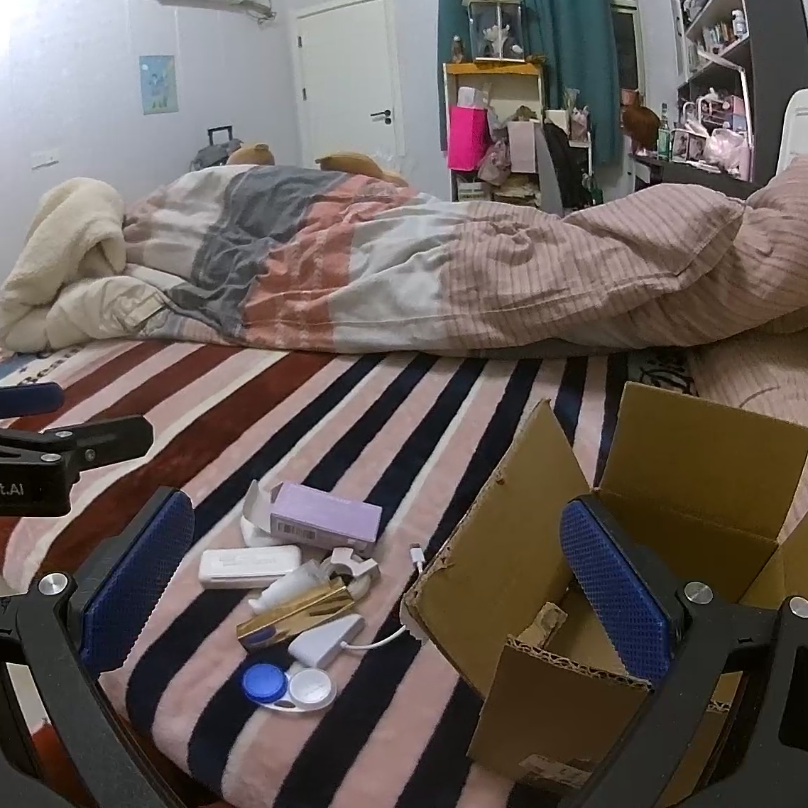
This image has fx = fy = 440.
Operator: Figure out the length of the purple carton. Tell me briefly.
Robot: 88 mm end to end.
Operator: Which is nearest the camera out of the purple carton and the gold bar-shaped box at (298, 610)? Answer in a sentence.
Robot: That's the gold bar-shaped box.
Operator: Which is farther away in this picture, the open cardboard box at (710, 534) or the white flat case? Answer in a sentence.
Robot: I think the white flat case.
